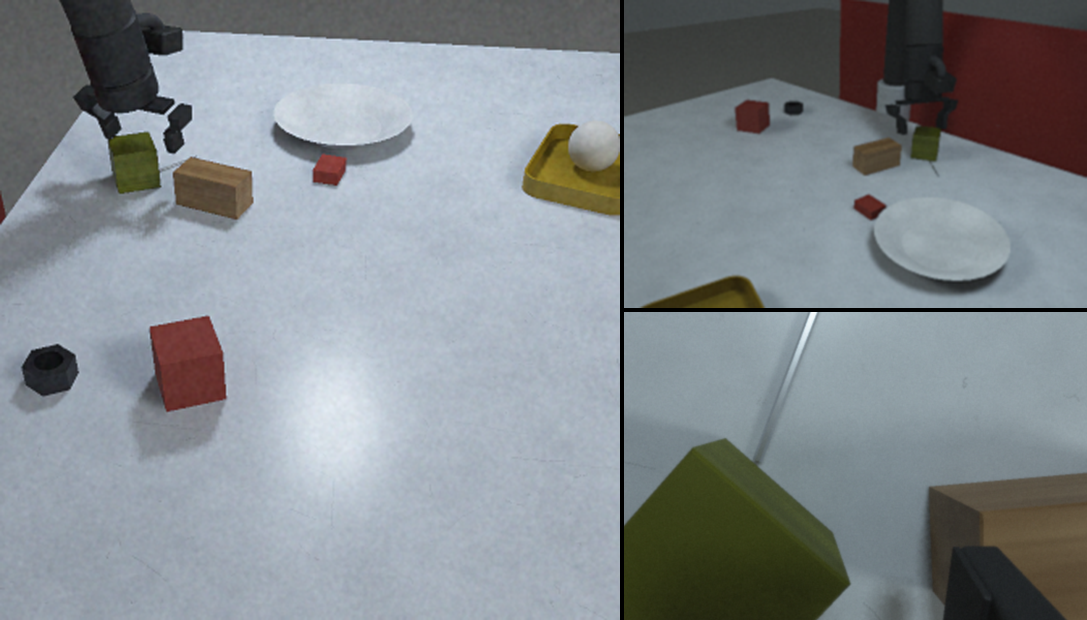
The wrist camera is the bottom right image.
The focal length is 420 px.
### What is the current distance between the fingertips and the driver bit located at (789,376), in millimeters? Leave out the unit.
70

